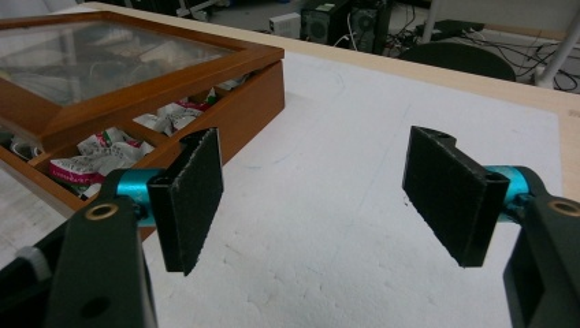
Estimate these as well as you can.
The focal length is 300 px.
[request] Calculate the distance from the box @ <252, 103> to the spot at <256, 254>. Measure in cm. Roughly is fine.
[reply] about 13 centimetres
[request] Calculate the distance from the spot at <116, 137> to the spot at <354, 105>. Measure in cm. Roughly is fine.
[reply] about 21 centimetres
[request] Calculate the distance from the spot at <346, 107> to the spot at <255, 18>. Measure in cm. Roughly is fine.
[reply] about 243 centimetres
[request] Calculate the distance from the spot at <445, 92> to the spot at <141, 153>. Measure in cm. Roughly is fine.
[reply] about 29 centimetres
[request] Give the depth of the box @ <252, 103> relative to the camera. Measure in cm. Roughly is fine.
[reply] about 25 centimetres
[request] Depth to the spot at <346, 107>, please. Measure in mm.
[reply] about 300 millimetres
